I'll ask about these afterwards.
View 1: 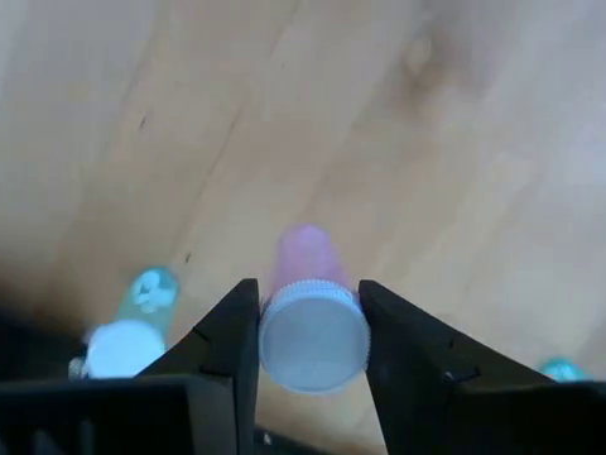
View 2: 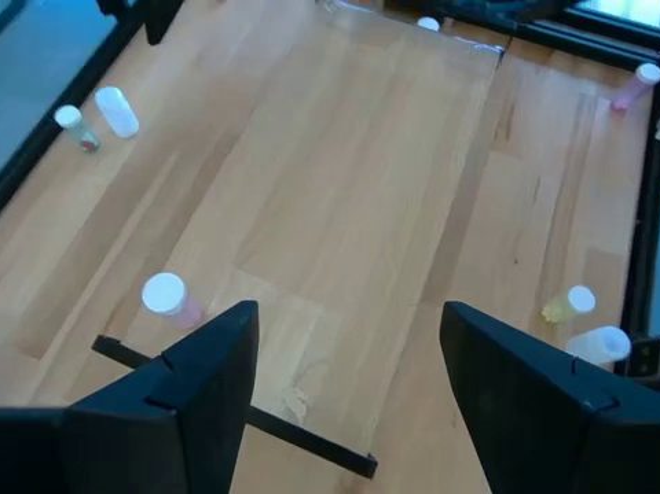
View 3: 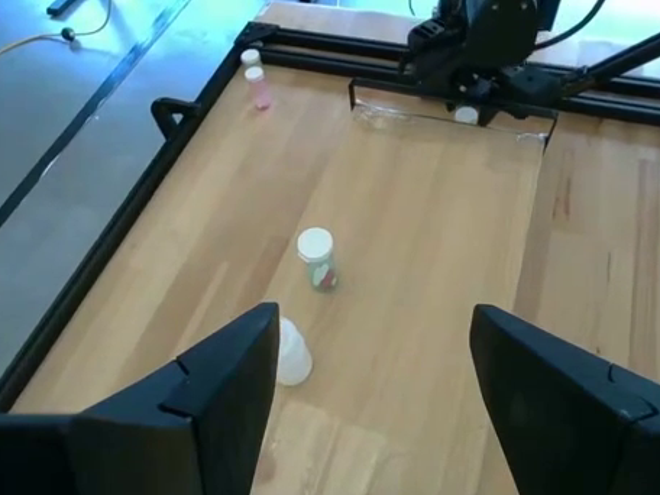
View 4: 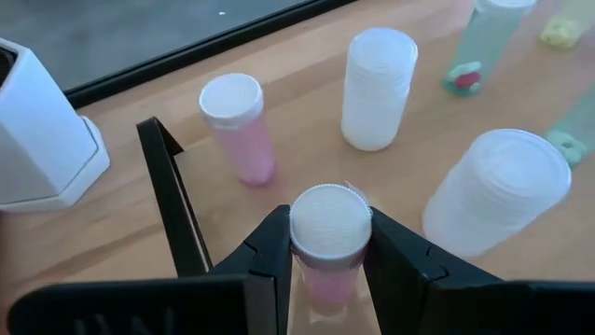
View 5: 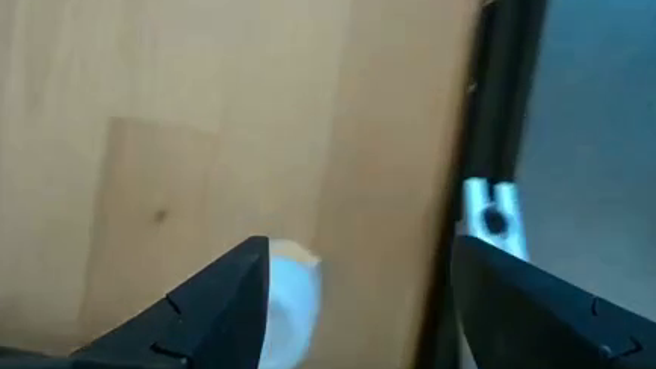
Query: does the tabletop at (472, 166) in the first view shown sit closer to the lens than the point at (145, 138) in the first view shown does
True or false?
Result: False
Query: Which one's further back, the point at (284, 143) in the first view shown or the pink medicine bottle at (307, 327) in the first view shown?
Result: The point at (284, 143) in the first view shown
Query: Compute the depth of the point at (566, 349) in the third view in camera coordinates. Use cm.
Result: 7.9cm
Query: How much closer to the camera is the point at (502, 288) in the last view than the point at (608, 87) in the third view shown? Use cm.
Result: 57.8cm
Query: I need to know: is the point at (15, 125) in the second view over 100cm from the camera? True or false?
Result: True
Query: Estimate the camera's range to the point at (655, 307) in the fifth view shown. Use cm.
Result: 98.6cm
